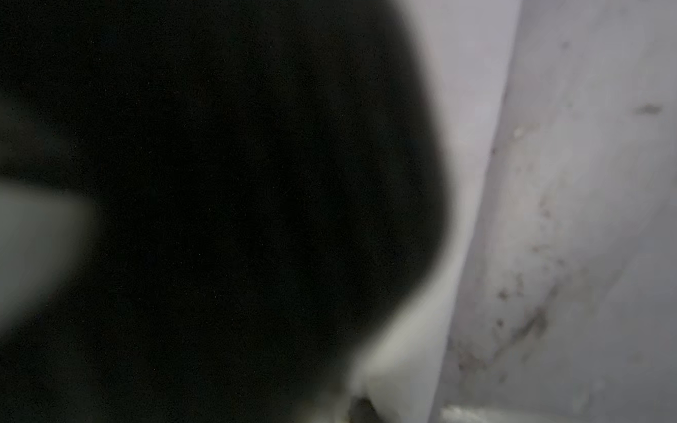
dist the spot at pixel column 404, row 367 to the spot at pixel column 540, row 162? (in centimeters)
approximately 5.5 cm
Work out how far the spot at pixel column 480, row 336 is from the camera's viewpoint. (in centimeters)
approximately 7.4 cm
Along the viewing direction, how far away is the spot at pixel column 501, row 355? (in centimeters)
approximately 7.2 cm
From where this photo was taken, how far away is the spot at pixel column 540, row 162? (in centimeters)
approximately 6.2 cm
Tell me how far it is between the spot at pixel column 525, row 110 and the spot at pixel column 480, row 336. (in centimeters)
approximately 4.5 cm
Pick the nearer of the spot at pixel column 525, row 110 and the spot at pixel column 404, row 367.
the spot at pixel column 525, row 110
